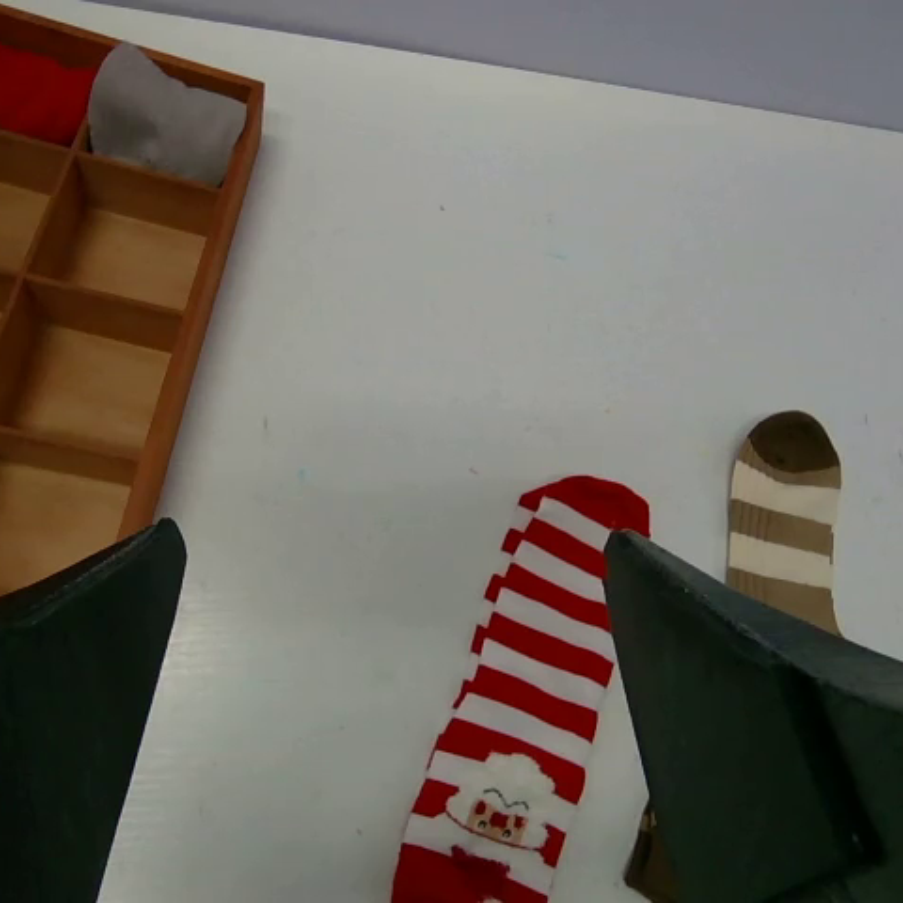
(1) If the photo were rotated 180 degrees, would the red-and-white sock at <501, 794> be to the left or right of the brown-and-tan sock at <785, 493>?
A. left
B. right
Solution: B
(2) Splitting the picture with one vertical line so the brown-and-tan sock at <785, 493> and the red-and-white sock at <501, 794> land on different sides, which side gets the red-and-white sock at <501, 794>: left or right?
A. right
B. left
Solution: B
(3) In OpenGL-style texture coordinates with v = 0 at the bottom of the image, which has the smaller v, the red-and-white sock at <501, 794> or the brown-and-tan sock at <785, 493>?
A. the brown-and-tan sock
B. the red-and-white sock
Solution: B
